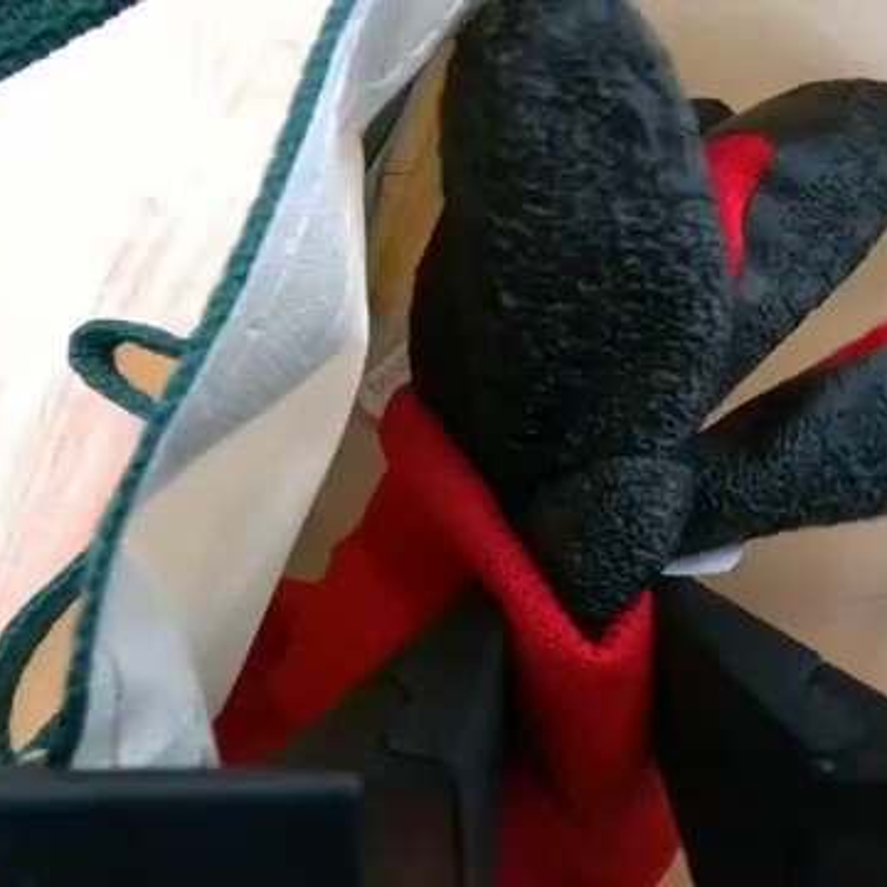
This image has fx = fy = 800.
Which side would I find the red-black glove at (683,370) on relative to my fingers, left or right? right
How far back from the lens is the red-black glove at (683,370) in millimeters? 84
